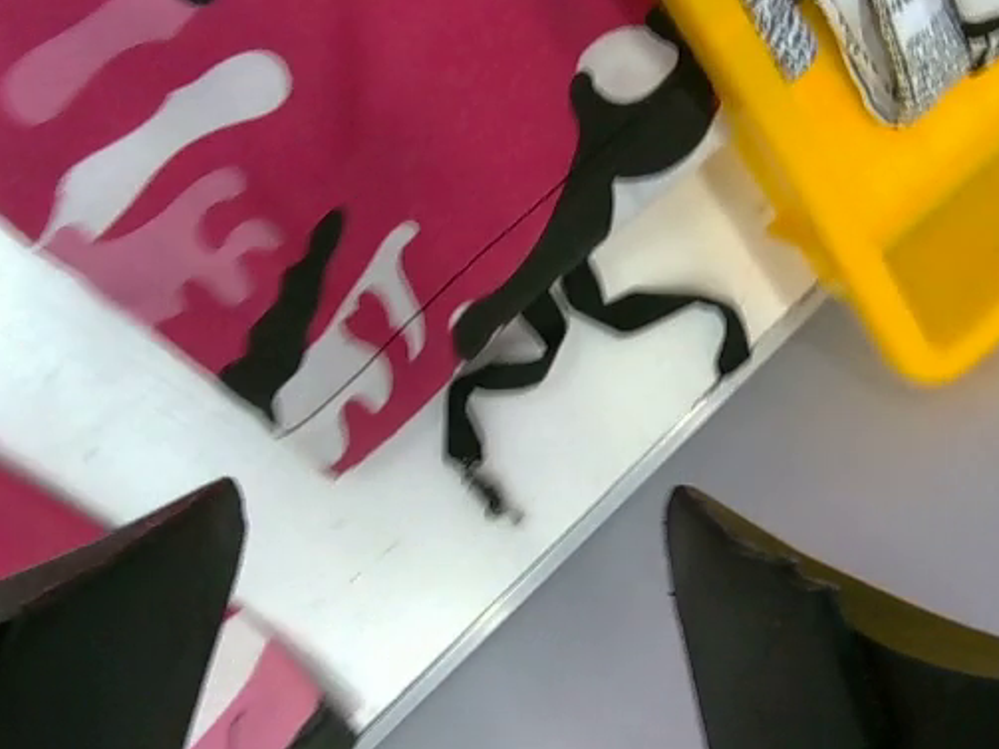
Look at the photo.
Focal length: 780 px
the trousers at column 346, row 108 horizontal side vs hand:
left
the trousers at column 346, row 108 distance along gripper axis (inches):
5.4
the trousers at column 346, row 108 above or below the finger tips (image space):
above
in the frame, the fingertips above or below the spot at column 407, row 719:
above
